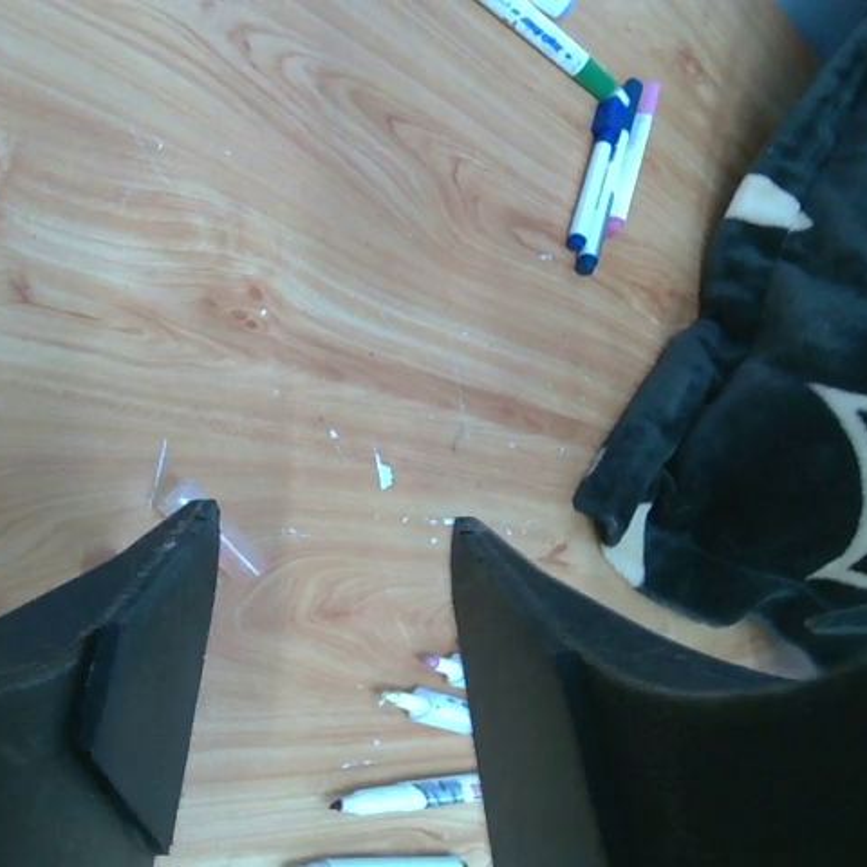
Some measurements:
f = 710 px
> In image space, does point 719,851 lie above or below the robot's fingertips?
Below.
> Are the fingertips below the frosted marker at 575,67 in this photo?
Yes.
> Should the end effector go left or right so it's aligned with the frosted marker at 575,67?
Right.
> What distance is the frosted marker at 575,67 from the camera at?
380 millimeters.
